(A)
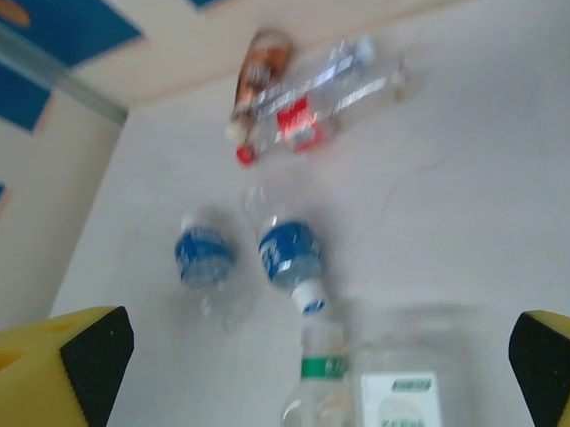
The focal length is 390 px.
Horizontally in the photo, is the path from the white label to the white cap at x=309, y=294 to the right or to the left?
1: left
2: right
1
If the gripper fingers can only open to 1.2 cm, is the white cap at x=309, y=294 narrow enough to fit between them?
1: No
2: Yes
1
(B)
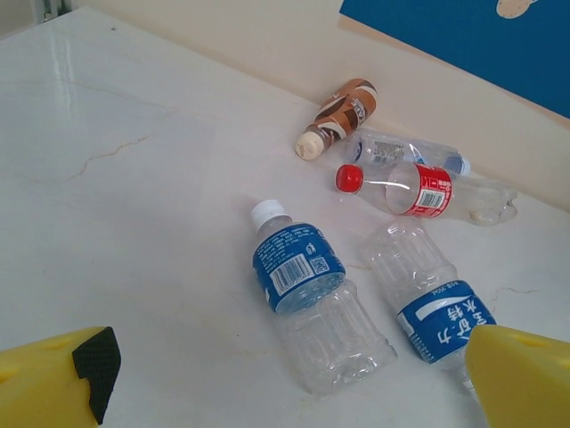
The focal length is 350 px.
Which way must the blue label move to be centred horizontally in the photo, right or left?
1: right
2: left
2
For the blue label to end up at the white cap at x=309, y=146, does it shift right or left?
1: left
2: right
1
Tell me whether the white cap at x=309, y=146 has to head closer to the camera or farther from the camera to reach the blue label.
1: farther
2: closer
2
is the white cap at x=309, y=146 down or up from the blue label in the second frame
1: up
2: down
1
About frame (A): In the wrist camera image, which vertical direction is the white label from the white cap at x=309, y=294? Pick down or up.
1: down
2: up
1
